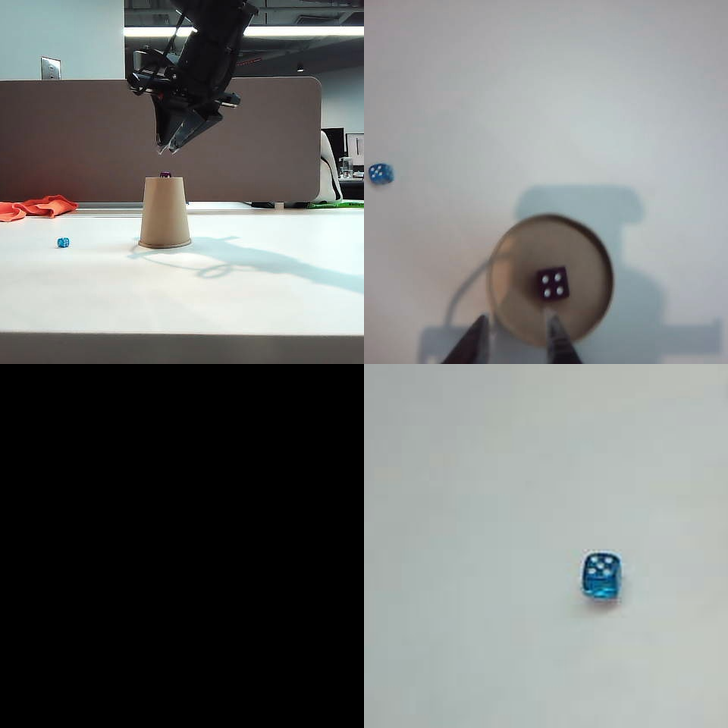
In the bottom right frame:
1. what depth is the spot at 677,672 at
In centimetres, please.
24.7 centimetres.
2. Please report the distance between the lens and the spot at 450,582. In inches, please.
11.0 inches.
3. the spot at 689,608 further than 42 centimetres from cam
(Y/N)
N.
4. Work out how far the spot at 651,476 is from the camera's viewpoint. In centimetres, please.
29.6 centimetres.
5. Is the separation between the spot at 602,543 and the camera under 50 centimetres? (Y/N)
Y.
